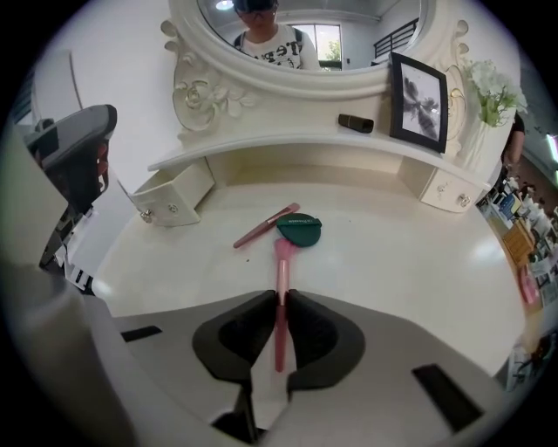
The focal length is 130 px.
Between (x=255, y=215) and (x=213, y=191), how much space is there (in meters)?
0.13

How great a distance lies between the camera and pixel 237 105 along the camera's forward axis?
0.673 ft

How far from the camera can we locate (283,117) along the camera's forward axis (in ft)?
0.71

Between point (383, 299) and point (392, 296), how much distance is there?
0.01 m

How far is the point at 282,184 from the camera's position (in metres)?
0.23

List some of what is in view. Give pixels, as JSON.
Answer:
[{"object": "pink brush", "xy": [282, 259]}]

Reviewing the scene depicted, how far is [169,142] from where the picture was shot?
1.017 feet

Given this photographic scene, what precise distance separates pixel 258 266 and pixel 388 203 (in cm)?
21.8

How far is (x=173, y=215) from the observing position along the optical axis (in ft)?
0.55

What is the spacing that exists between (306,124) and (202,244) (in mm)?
278

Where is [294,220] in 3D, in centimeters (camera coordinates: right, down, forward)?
(1.6, -0.5, 15.5)

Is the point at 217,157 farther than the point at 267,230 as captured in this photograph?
Yes

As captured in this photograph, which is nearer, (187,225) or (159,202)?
(159,202)

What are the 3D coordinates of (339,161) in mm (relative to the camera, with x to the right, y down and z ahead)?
(128, -139, 257)

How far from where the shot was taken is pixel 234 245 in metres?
0.15

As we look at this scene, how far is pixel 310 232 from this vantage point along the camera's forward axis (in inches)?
5.80

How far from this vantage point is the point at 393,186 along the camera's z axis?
0.21 meters

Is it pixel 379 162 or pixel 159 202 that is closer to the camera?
pixel 159 202
